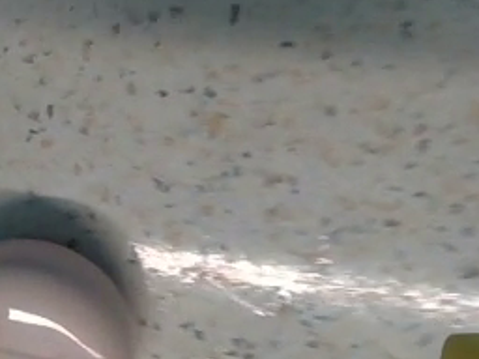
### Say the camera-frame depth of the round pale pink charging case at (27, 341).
Its depth is about 15.4 centimetres.

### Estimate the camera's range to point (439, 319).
About 17.3 centimetres from the camera.

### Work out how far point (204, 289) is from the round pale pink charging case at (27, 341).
It comes to 4.2 centimetres.

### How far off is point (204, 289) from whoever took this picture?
I'd say 17.2 centimetres.

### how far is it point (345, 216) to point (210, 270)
3.3 centimetres

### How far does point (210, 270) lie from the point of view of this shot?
About 17.1 centimetres from the camera.

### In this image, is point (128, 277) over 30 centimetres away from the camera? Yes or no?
no

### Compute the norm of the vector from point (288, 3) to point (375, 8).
roughly 1.7 centimetres

